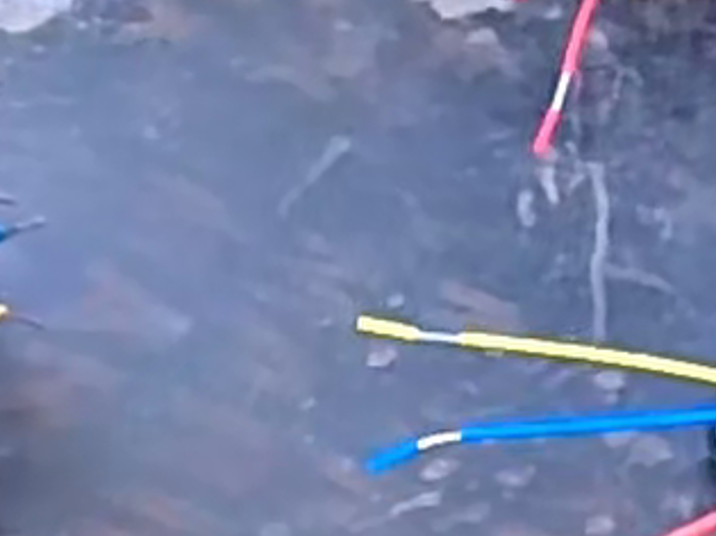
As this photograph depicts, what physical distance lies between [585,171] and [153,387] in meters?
0.149

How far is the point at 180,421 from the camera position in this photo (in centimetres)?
44.9

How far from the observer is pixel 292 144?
51.5 centimetres

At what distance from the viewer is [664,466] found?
436mm

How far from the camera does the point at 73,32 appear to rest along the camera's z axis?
0.553m

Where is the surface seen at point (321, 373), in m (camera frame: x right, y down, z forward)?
(-0.010, 0.029, 0.460)

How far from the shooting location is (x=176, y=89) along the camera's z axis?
1.748ft

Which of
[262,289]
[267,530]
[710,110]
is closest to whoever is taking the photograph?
[267,530]

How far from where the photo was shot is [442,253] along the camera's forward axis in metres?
0.490

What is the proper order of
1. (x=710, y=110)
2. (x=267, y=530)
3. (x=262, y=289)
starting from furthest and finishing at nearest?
(x=710, y=110) > (x=262, y=289) > (x=267, y=530)

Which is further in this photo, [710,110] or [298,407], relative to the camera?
[710,110]

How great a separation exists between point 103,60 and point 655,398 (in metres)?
0.213

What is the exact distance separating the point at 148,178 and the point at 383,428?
0.366 ft

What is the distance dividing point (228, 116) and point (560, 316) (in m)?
0.125

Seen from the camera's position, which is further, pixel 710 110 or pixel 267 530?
pixel 710 110

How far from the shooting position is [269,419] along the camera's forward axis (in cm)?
44.9

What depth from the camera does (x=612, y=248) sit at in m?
0.489

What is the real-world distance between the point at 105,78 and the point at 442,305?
138 millimetres

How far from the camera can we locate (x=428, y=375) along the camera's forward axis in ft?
1.514

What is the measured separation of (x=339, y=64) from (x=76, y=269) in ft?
0.379

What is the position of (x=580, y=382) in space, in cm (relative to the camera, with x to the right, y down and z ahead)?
(6.2, 3.2, 45.9)

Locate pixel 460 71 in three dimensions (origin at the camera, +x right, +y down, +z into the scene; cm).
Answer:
(3.3, -6.4, 54.1)
